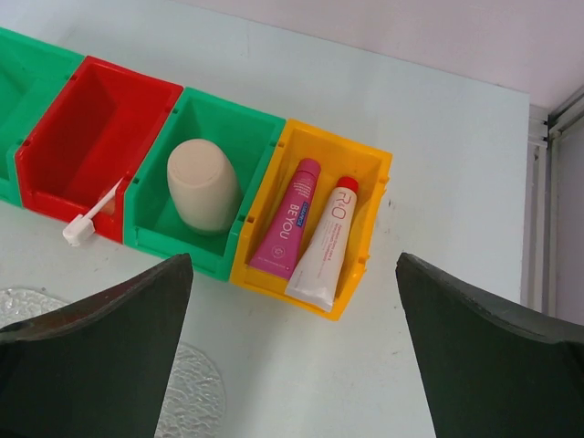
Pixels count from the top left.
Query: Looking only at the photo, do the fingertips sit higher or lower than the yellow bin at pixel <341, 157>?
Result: The fingertips are lower in the photo.
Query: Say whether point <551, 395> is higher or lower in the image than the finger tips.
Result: In the image, point <551, 395> appears lower than the finger tips.
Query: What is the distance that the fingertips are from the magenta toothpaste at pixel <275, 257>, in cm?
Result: 21.5 centimetres away.
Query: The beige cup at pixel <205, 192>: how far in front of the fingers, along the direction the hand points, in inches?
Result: That'd be 5.9 inches.
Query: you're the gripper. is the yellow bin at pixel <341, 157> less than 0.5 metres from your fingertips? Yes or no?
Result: Yes
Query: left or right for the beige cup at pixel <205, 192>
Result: Confirmed: left.
